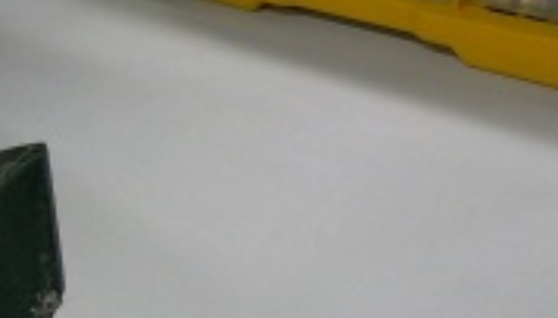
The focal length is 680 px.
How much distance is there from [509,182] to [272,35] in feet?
0.565

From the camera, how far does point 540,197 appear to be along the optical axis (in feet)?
0.782

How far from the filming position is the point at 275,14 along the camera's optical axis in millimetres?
399

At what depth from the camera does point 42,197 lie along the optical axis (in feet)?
0.301

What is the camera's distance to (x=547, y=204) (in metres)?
0.236

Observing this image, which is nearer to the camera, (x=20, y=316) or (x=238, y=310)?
(x=20, y=316)

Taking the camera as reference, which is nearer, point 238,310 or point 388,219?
point 238,310

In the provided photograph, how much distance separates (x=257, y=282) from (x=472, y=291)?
69 millimetres

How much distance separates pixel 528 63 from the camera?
0.976 ft

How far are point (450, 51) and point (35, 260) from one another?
279mm

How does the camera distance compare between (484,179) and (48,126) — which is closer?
(484,179)

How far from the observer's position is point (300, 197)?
25.8 cm

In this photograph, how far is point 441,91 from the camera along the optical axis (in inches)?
12.01

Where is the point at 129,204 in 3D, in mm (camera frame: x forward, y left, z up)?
(270, 58, -17)

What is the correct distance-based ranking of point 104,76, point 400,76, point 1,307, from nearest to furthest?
point 1,307
point 400,76
point 104,76

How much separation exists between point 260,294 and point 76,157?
0.403 feet

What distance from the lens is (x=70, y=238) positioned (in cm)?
25.8

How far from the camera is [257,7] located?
407 millimetres

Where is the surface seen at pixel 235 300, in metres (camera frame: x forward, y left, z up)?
(0.221, 0.013, -0.045)

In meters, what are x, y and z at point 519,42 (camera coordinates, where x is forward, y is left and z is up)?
(0.296, -0.108, 0.053)

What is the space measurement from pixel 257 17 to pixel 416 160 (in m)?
0.169

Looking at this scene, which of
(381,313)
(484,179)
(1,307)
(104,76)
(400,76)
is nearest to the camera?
(1,307)

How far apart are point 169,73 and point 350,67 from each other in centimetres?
9.4
